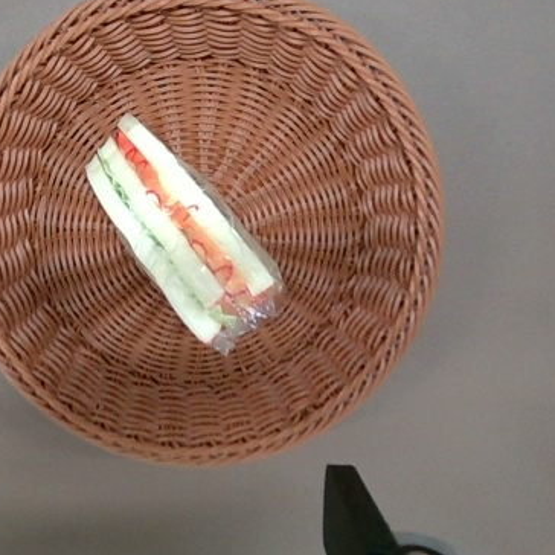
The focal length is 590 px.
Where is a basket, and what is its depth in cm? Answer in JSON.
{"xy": [58, 368], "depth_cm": 38.8}
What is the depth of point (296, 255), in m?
0.39
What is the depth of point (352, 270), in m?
0.40
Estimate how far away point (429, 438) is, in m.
0.44
